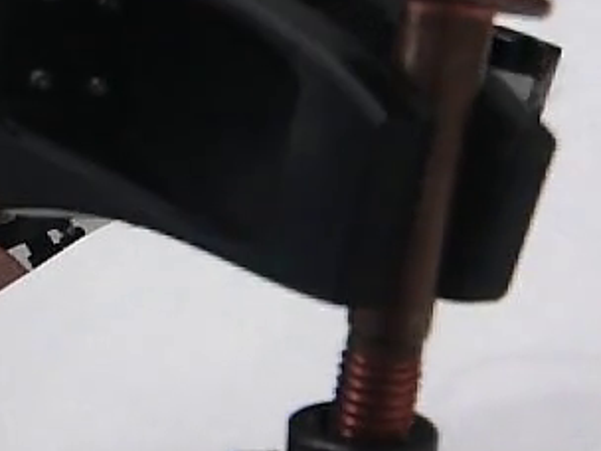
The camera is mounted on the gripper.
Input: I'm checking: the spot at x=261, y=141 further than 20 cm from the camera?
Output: no
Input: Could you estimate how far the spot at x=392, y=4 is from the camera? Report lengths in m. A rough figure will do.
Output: The camera is 0.12 m from the spot at x=392, y=4.
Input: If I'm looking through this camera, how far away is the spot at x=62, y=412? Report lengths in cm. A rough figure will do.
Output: The spot at x=62, y=412 sits about 51 cm away.
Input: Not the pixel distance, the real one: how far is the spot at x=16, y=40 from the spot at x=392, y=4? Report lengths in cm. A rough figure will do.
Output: Roughly 5 cm.
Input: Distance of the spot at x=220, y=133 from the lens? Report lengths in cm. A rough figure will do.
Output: About 11 cm from the camera.
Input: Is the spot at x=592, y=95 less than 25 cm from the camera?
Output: no
